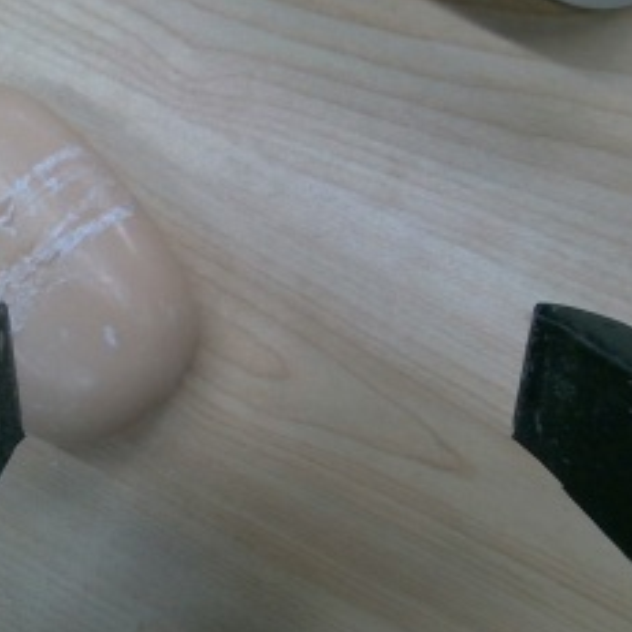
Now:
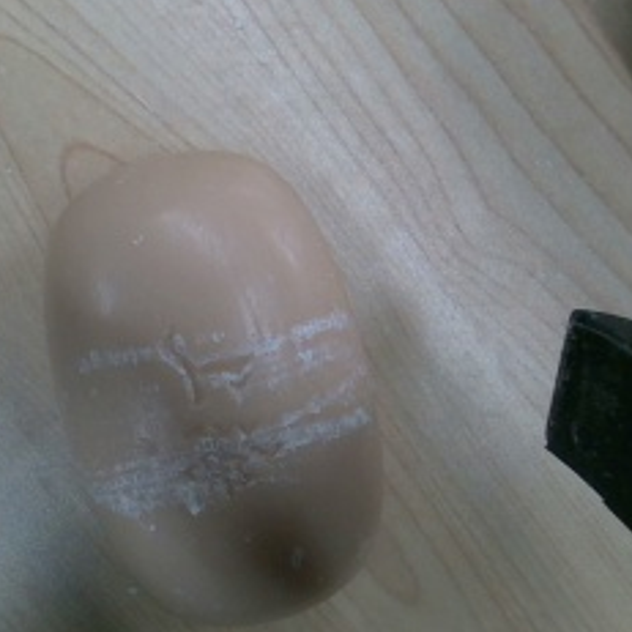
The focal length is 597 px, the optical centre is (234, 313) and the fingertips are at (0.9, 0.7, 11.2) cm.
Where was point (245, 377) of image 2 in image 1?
[11, 215]
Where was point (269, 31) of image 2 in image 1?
out of view
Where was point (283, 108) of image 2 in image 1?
[15, 53]
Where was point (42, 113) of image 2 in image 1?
out of view
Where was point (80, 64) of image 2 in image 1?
out of view
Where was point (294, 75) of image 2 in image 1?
[13, 28]
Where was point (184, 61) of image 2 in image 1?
out of view
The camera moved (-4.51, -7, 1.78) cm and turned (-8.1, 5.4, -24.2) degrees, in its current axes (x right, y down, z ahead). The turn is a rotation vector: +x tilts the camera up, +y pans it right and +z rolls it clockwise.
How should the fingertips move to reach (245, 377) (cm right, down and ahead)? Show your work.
Match in image 1: (11, 215)
Lens distortion: small
With the camera's turn undone = (11, 215) rotated by (8.1, -5.4, 24.2) degrees = (18, 19)
Shift in y = 19 - 377 = -358 px
Pixels from centre = 19 - 313 = -294 px
Depth = (focal length * move down - pixels from centre * move ahead) / shift = (597 * (-7) - (-294) * 1.78) / (-358) = (-4179 - (-523.32)) / (-358) = -3655.68 / (-358) = 10.2 cm
Right of the camera = (x - centre x) * depth / focal length = (245 - 234) * 10.2 / 597 = 0.2 cm
Down from the camera = (y - centre y) * depth / focal length = (377 - 313) * 10.2 / 597 = 1.1 cm
Offset = (right, down, depth) - fingertips = (0.2, 1.1, 10.2) - (0.9, 0.7, 11.2) = (-0.7, 0.4, -1.0) cm
Between the fingers? yes
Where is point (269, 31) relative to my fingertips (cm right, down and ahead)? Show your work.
Match in image 1: out of view, so can't triangulate
Depth by eye ≈ 12.5 cm
Right of the camera = (x - centre x) * depth / focal length = (269 - 234) * 12.5 / 597 = 0.7 cm
Down from the camera = (y - centre y) * depth / focal length = (31 - 313) * 12.5 / 597 = -5.9 cm
Offset = (right, down, depth) - fingertips = (0.7, -5.9, 12.5) - (0.9, 0.7, 11.2) = (-0.2, -6.6, 1.3) cm
Between the fingers? no
